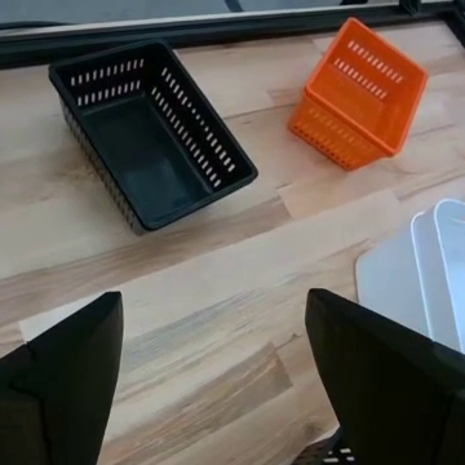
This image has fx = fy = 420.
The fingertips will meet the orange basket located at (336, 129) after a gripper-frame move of 15.4 centimetres right, 1.2 centimetres up and 34.7 centimetres forward.
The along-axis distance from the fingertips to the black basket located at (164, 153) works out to 30.2 centimetres.
